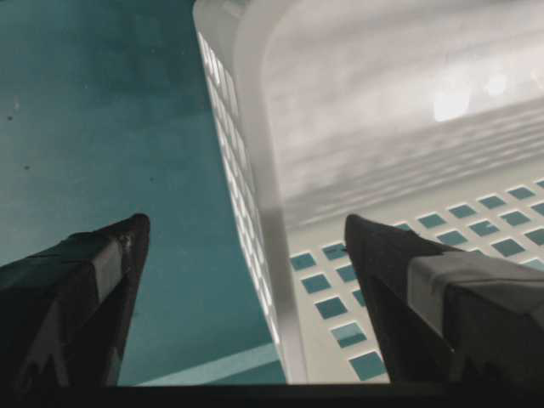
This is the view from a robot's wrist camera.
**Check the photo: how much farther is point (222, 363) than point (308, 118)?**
1.6 inches.

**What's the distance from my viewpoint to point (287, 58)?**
8.6 inches.

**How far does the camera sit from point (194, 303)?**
10.0 inches.

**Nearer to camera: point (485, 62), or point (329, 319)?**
Point (329, 319).

